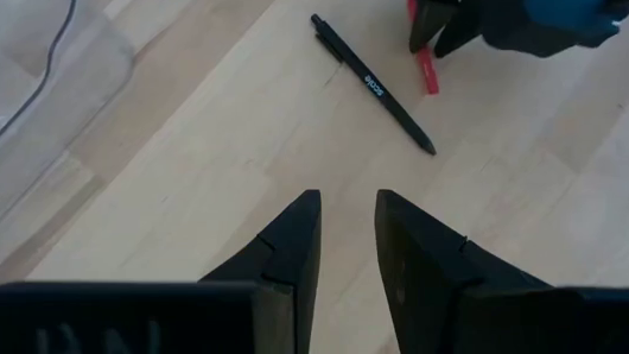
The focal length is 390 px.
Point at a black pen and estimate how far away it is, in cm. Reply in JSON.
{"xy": [336, 45], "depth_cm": 30.5}
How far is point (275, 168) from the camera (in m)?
0.299
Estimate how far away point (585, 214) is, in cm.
31.5
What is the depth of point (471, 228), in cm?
30.7
